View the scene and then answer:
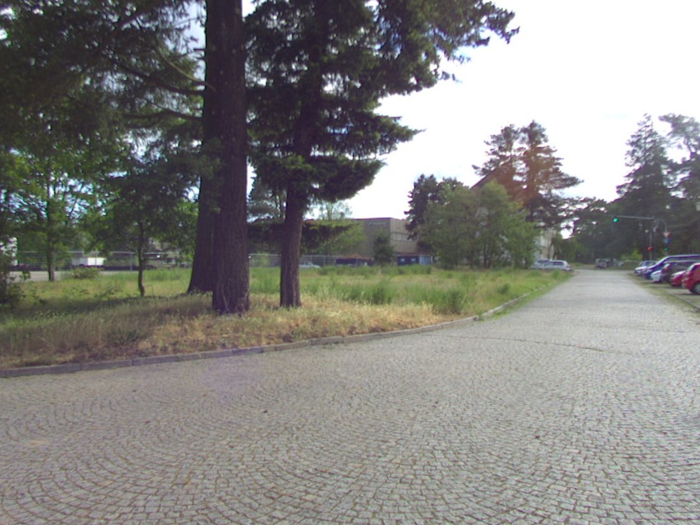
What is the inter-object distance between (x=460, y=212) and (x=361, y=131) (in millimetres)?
62086

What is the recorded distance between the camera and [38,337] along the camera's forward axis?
10.8 metres

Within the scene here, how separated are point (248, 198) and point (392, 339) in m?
4.12

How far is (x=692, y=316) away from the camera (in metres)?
19.4

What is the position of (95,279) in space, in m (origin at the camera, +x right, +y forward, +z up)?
(-14.56, 36.06, -0.93)

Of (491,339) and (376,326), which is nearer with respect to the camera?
(491,339)

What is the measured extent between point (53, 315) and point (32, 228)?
19.1 meters

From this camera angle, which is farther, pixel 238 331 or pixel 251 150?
pixel 251 150

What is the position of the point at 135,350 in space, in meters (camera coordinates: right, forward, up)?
(-3.55, 10.53, -1.41)

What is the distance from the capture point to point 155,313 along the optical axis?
508 inches

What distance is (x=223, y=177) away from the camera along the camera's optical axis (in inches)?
494

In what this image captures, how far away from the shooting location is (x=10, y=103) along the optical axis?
1059 cm

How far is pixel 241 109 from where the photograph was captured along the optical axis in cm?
1276

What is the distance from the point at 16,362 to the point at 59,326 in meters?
2.83

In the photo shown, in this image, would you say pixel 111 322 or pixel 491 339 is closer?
pixel 111 322

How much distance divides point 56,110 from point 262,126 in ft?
16.6

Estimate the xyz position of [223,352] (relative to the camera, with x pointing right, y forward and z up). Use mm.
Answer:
(-2221, 11147, -1516)

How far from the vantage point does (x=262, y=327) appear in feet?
40.6

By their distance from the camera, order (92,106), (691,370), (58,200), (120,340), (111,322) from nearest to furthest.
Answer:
(691,370), (120,340), (111,322), (92,106), (58,200)

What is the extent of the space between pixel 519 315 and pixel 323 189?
27.8 feet

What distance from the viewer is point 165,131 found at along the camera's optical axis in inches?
739

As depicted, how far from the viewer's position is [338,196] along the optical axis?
46.5ft

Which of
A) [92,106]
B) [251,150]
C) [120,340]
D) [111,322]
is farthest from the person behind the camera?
[92,106]
